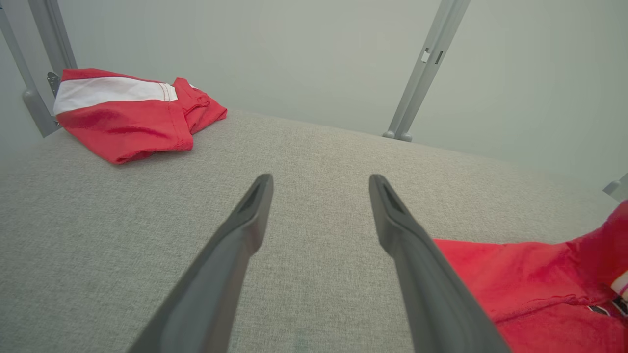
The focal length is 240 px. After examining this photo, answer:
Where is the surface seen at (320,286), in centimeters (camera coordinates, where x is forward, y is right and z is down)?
(20.1, 0.6, 10.0)

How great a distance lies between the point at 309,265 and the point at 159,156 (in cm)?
22.4

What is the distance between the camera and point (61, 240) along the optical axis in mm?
190

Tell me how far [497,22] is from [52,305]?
92.8 centimetres

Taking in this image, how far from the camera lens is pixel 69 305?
0.16m

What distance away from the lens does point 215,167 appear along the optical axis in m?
0.29

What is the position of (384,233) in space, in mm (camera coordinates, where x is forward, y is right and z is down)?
(84, 25, 23)

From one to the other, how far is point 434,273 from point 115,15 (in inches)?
33.94

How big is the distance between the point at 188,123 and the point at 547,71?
3.093ft

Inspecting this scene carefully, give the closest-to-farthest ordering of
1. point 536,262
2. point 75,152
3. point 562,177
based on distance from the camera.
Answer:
point 536,262 < point 75,152 < point 562,177

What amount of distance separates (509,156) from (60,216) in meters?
1.13

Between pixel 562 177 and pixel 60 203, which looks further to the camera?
pixel 562 177

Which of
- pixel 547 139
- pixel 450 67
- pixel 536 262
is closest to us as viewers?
pixel 536 262

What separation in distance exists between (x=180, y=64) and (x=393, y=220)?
0.77m

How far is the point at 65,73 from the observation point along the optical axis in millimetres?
273

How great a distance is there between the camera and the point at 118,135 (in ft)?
0.93

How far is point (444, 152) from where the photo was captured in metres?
0.47

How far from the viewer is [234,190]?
0.26m

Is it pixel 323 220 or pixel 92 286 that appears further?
pixel 323 220

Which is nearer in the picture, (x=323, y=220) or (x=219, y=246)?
(x=219, y=246)

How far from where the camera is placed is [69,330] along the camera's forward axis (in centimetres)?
14.8

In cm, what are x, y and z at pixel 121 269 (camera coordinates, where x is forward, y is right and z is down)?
(18.2, -15.2, 8.0)

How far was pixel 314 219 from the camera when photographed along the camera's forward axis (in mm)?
252
